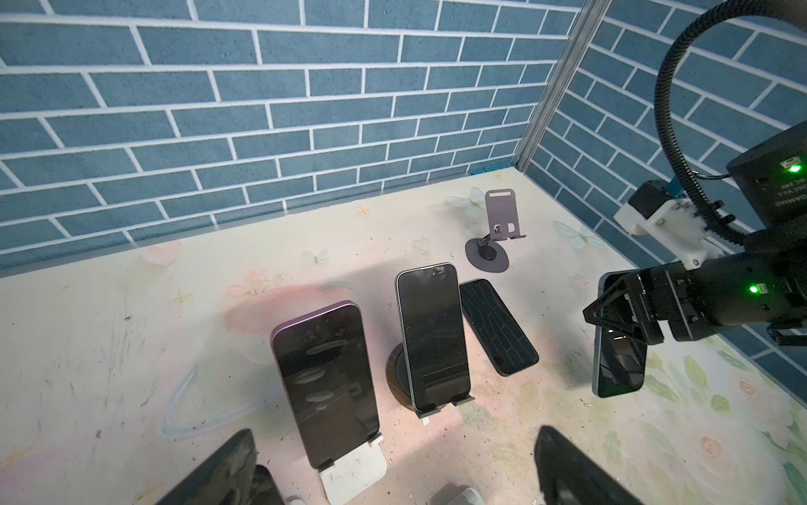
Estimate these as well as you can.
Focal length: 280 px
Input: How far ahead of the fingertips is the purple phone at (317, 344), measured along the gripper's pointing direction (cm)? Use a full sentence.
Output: Looking down the gripper's axis, the fingertips are behind the purple phone at (317, 344) by 11 centimetres.
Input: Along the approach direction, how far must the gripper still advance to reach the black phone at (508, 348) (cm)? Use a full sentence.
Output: The black phone at (508, 348) lies ahead of the gripper tips, along the gripper axis, by 25 centimetres.
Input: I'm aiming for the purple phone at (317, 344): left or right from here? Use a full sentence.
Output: To center on the purple phone at (317, 344), the arm must translate left.
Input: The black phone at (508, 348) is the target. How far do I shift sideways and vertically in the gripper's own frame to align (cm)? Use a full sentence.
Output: The in-plane displacement from the gripper axis to the black phone at (508, 348) amounts to 16 centimetres to the right and 19 centimetres down.
